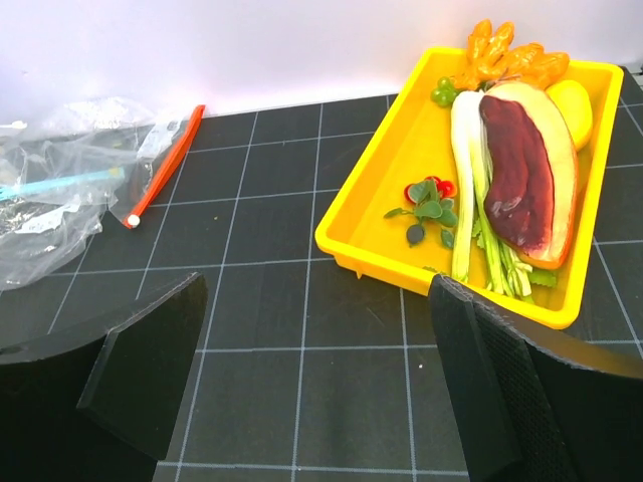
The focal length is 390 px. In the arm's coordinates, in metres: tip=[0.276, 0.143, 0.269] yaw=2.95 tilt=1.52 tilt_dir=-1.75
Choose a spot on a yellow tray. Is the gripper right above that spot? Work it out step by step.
Yellow tray: at (409, 148)
Going straight down, the gripper lands at: (378, 430)
Offset right in the image ~ 0.072 m
Offset up in the image ~ 0.350 m
Image right, in the arm's axes = (cos(yaw), sin(yaw)) = (cos(2.95), sin(2.95)) = (-0.982, 0.190)
Image up, in the arm's axes = (-sin(yaw), cos(yaw)) = (-0.190, -0.982)
Move = offset right * image right + offset up * image up = 0.072 * (-0.982, 0.190) + 0.350 * (-0.190, -0.982) = (-0.137, -0.330) m
New position = tip + move = (0.276, 0.143) + (-0.137, -0.330) = (0.139, -0.187) m
Length of the move = sqrt((-0.137)**2 + (-0.330)**2) = 0.357 m
Lined up (within 0.02 m)? 0.357 >= 0.02, so no
